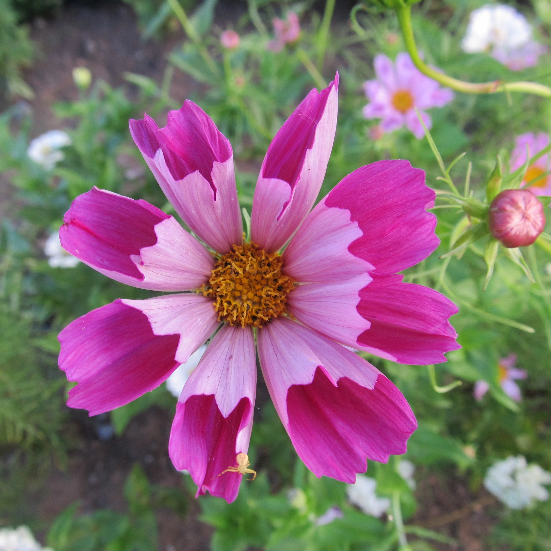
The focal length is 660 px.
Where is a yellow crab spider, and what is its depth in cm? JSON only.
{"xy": [241, 466], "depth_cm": 10.9}
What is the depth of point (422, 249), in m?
0.108
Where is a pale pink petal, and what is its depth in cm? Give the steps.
Position in the image: (294, 169)
Endpoints: (262, 247), (336, 75)
Apparent span = √((336 - 262)² + (247 - 75)²) = 187 px
Real span ≈ 3.3 cm
Depth = focal length × real span / apparent span = 660 × 3.3 / 187 = 11.6 cm
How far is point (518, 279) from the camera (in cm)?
16.3
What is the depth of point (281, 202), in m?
0.119
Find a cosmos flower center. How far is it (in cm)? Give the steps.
Position in the image: (248, 286)
Endpoints: (200, 291), (290, 278)
Apparent span = √((290 - 200)² + (291 - 278)²) = 91 px
Real span ≈ 1.8 cm
Depth = focal length × real span / apparent span = 660 × 1.8 / 91 = 13.1 cm
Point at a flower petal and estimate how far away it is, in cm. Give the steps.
Position in the image: (216, 412)
Endpoints: (200, 493), (233, 327)
Apparent span = √((233 - 200)² + (493 - 327)²) = 169 px
Real span ≈ 3.0 cm
Depth = focal length × real span / apparent span = 660 × 3.0 / 169 = 11.7 cm
